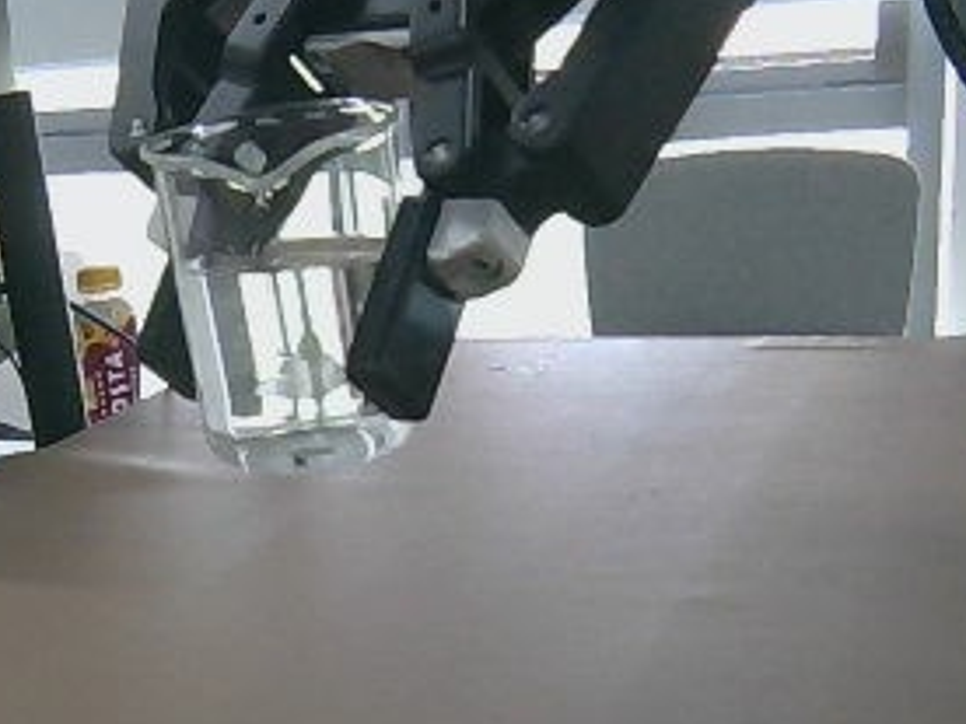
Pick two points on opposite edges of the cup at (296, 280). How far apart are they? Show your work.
Actual size: about 6.8 cm
Edges: (262, 109), (333, 462)
Apparent size = sqrt((333 - 262)^2 + (462 - 109)^2) = 360 px
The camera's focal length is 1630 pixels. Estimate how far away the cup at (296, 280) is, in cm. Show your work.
Depth = focal length * actual size / apparent size = 1630 * 6.8 / 360 = 30.8 cm
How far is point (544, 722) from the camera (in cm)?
64.3
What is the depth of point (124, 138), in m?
0.343
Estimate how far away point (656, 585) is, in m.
0.773
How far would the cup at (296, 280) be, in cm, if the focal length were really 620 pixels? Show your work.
Depth = focal length * actual size / apparent size = 620 * 6.8 / 360 = 11.7 cm
